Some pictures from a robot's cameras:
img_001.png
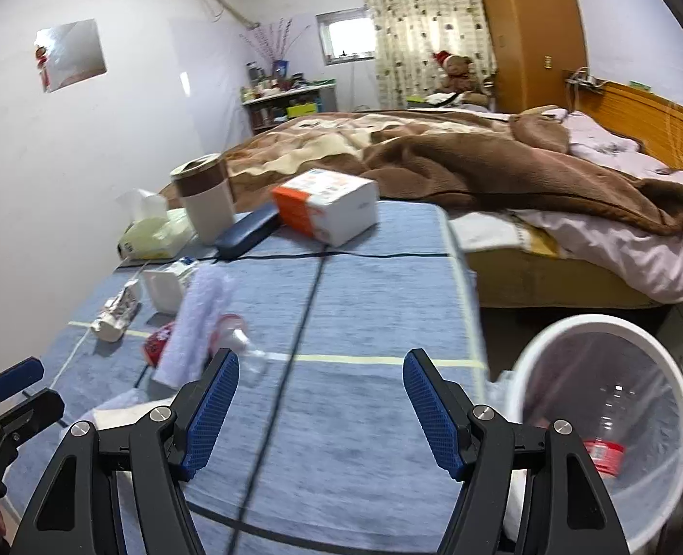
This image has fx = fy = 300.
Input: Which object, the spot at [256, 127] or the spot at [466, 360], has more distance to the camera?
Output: spot at [256, 127]
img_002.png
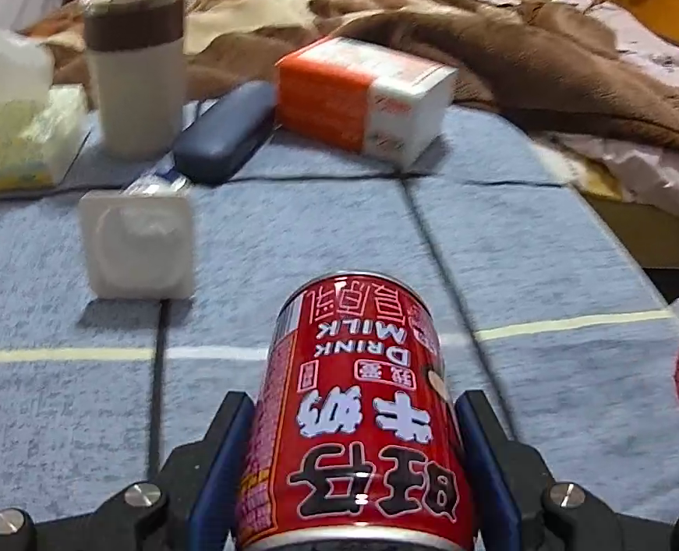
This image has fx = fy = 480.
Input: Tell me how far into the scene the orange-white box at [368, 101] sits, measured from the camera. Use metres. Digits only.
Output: 0.35
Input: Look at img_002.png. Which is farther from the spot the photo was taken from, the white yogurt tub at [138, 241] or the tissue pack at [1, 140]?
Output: tissue pack
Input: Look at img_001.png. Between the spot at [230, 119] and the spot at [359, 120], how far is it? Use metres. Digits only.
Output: 1.24
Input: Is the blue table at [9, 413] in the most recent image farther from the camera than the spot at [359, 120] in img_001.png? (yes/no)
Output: No
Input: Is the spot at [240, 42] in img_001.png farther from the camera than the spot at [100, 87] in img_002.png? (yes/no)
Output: Yes
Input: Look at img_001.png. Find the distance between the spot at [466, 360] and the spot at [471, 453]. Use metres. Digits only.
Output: 0.18
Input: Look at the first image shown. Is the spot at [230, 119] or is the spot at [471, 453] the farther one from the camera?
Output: spot at [230, 119]
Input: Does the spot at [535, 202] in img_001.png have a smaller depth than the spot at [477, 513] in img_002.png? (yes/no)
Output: No
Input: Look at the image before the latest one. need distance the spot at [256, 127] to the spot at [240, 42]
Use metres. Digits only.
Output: 0.87
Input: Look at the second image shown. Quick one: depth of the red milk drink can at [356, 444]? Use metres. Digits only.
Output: 0.08
